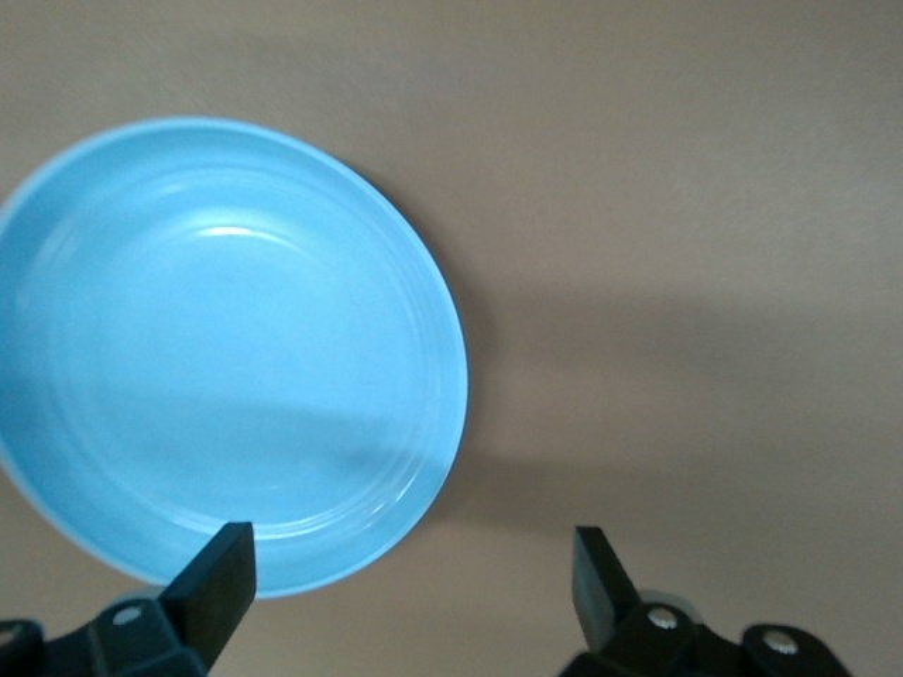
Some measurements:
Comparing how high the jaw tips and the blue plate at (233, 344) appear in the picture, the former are lower.
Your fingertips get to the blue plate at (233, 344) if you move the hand 0.08 m to the left, 0.05 m up and 0.08 m forward.
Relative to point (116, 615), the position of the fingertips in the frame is higher.
